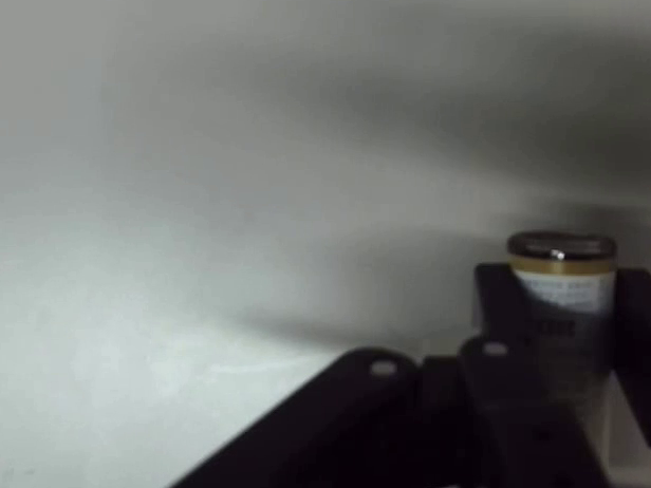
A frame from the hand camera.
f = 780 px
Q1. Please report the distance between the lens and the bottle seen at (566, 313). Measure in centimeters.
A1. About 15.3 cm.

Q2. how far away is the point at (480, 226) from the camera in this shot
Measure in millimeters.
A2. About 240 mm.

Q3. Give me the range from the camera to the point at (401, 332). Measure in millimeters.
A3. About 242 mm.

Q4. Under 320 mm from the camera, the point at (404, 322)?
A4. Yes.

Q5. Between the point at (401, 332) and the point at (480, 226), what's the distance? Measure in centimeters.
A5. About 4.1 cm.

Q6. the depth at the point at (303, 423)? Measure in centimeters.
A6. About 10.7 cm.

